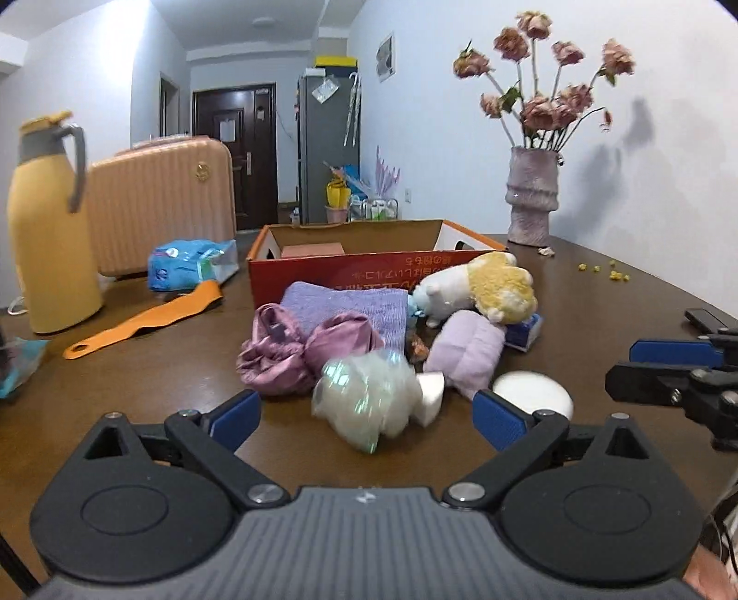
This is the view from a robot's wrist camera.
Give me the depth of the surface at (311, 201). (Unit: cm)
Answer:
~305.2cm
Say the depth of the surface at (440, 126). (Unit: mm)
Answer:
~1522mm
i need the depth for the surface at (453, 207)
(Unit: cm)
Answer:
~154.5cm
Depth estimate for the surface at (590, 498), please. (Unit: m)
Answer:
~0.049m
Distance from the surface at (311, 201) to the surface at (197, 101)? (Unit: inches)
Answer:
~103.7in
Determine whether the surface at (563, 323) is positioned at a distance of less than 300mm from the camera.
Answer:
no
